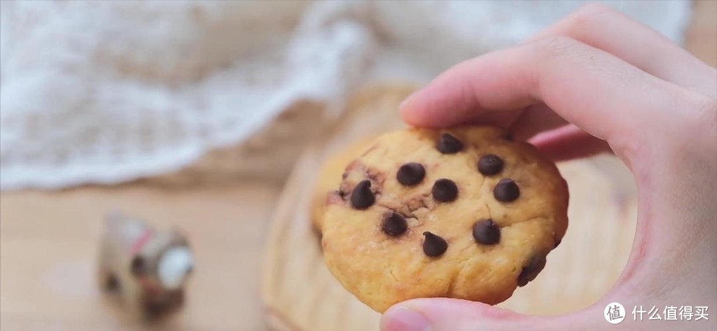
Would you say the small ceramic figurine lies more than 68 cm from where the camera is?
No
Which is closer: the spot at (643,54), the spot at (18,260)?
The spot at (643,54)
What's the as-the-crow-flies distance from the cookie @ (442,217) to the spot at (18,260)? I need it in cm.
17.2 cm
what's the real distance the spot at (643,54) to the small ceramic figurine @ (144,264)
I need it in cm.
18.0 cm
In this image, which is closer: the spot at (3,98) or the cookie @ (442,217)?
The cookie @ (442,217)
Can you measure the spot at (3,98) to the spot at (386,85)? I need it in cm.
15.2 cm
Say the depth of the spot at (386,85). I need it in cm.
42.3 cm
